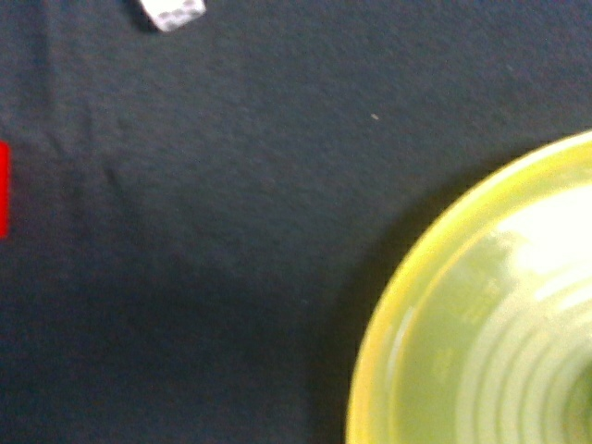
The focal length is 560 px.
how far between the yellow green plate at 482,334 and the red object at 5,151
16.4 cm
